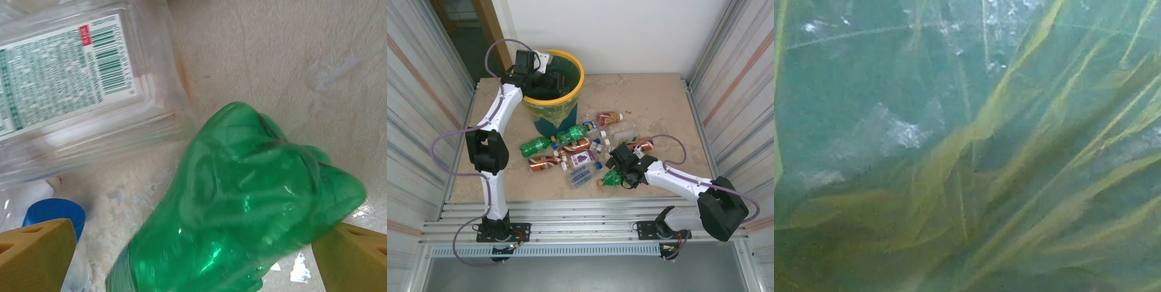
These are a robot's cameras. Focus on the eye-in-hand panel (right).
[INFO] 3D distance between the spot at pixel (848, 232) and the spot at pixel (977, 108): 1.7in
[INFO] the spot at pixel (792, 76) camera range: 3.6in
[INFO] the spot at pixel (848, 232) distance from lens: 4.8in
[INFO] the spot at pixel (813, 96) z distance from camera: 3.8in
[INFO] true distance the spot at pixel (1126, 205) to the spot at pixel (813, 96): 2.7in
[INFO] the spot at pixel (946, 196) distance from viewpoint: 4.6in
